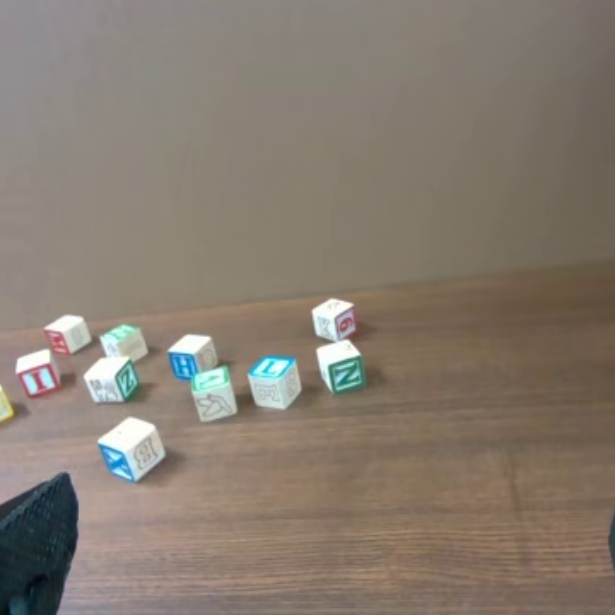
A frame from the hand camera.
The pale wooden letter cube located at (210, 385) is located 36.5cm from the end effector's fingertips.
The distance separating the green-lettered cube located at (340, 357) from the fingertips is 35.6cm.
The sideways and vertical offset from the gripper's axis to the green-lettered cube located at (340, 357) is 0.6cm to the left and 15.4cm down.
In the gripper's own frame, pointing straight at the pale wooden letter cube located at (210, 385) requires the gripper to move down.
